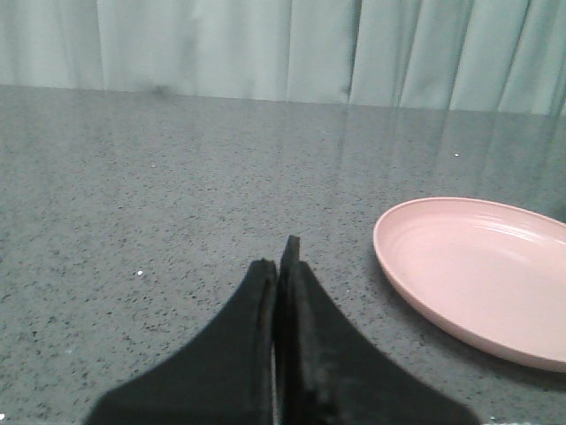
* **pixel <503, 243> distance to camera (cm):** 38
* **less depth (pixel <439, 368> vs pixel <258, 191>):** pixel <439, 368>
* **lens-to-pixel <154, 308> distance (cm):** 29
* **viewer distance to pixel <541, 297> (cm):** 32
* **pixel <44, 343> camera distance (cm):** 26
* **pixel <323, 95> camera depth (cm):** 79
